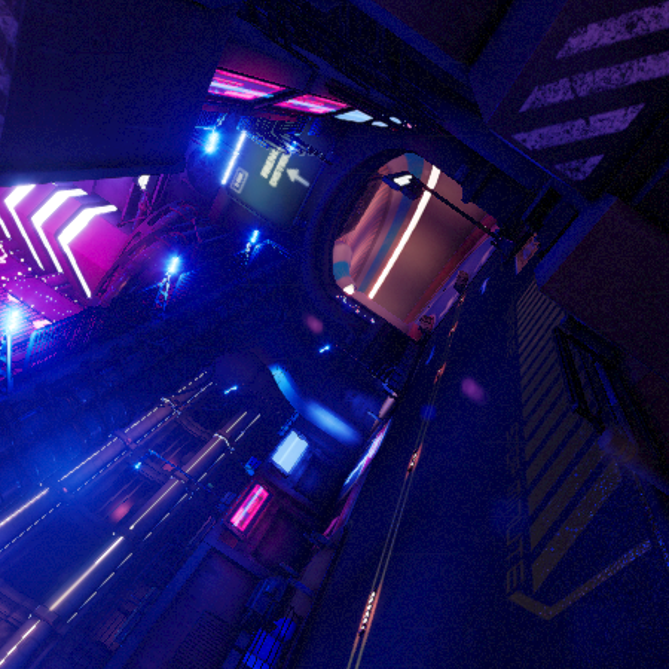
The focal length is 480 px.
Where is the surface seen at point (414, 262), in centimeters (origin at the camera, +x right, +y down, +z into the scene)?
(1199, -1050, 6959)

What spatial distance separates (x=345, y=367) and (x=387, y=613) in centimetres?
2732

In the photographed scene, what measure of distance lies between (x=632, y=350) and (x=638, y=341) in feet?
0.24

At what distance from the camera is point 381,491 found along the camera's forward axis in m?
18.3

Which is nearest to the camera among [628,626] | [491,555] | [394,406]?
[628,626]

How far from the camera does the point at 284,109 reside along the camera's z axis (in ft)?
47.0

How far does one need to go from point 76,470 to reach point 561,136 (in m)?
31.4

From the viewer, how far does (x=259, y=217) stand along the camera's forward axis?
3482cm

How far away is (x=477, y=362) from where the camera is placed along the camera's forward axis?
17.1 m

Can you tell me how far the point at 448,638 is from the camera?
7.13 metres

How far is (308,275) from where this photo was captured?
3709 cm

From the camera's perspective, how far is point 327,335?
37262 millimetres

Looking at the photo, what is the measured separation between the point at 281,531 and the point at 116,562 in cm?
856

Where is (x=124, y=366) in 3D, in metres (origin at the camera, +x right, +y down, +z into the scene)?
(-8.72, 1.40, 21.01)

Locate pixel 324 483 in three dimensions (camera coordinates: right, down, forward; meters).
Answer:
(-0.50, 9.70, 30.58)

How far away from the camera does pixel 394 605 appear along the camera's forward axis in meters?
9.91

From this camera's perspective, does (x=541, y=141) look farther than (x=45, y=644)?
No

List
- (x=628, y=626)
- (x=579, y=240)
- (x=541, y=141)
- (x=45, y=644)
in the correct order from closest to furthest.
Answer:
(x=579, y=240) < (x=541, y=141) < (x=628, y=626) < (x=45, y=644)

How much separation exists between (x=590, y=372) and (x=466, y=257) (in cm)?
5137

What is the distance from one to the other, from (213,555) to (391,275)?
187 feet

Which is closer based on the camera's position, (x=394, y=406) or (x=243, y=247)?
(x=394, y=406)

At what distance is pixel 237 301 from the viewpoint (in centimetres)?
2994
